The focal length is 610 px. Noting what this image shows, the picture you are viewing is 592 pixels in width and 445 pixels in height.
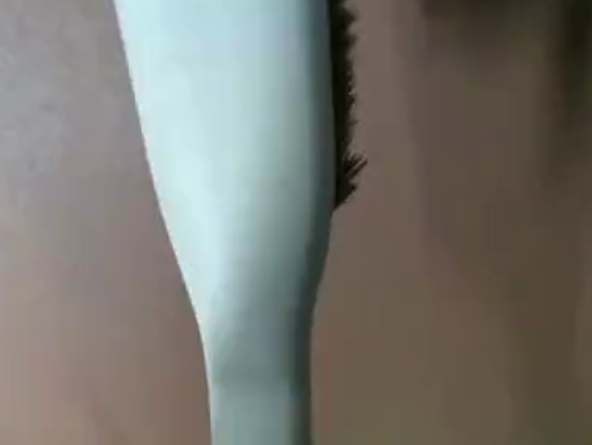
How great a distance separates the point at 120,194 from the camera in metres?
0.26

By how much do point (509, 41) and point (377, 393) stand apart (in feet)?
0.61

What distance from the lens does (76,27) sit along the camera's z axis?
225 mm

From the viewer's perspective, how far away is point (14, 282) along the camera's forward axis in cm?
29.9

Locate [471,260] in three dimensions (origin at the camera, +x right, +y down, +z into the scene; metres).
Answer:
(0.076, 0.017, 0.262)

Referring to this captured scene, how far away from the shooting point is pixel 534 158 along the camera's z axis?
0.763ft

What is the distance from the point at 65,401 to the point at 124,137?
0.18 m

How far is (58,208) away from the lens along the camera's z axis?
0.888 feet

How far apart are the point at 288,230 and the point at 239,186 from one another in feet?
0.04

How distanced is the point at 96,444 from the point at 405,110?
0.28 m

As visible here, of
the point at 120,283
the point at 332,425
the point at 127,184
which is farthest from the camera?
the point at 332,425

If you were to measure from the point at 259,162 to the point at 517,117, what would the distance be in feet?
0.47

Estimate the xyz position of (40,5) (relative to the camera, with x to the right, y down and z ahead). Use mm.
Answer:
(-90, -76, 222)

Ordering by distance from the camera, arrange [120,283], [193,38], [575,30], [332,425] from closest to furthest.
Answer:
[193,38]
[575,30]
[120,283]
[332,425]

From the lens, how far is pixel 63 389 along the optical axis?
0.34 metres

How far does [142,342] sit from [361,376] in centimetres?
11.5

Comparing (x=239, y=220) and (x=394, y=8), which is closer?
(x=239, y=220)

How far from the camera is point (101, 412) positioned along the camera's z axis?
0.35 meters

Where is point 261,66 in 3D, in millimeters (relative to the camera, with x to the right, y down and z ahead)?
(-6, -28, 113)

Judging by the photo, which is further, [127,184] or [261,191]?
[127,184]

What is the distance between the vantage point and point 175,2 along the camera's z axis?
4.33 inches

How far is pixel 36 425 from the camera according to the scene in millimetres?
364

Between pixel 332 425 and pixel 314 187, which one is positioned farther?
pixel 332 425
